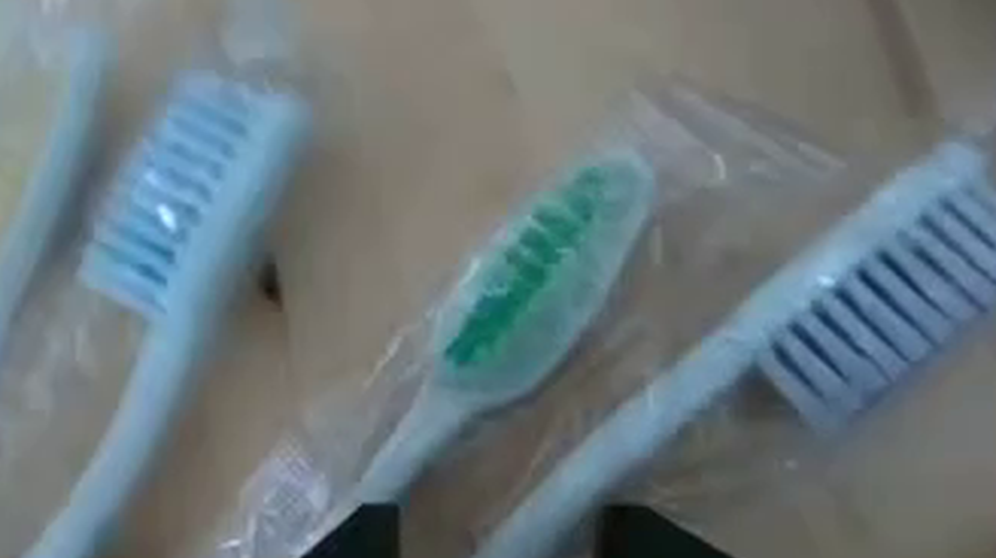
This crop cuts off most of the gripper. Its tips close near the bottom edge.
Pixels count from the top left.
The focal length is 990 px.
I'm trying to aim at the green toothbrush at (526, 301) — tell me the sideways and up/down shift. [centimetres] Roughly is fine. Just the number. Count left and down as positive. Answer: (0, -3)
